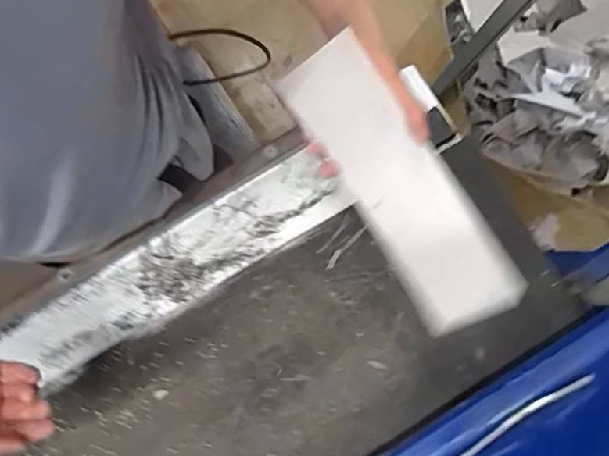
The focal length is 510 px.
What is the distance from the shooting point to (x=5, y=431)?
0.466 metres

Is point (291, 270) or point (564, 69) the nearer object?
point (291, 270)

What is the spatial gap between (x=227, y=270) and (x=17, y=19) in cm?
45.3

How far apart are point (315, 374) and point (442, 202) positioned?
0.274 meters

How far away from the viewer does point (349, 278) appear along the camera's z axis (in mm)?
636

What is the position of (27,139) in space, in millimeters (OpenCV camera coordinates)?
(-150, -48, 274)

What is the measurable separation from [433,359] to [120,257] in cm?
42.0

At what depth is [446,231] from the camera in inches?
19.00

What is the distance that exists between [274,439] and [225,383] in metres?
0.089

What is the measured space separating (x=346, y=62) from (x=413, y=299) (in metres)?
0.242

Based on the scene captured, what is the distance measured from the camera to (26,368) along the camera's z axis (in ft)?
1.615

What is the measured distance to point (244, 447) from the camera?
2.021 feet

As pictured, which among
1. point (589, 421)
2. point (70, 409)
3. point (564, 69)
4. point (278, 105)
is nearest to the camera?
point (589, 421)

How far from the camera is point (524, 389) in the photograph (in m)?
0.507

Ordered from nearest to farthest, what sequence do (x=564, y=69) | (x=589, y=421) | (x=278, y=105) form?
(x=589, y=421), (x=564, y=69), (x=278, y=105)

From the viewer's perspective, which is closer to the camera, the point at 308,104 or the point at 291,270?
the point at 308,104

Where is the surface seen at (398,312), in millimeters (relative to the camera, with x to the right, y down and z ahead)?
(118, 106, 634)

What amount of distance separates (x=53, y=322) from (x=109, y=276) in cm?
9.2

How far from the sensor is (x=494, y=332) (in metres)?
0.629

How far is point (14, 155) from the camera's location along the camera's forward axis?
278 mm

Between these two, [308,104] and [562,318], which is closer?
[308,104]

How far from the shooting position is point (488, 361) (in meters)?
0.628

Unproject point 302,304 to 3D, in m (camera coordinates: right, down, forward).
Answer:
(-0.002, 0.095, 0.631)
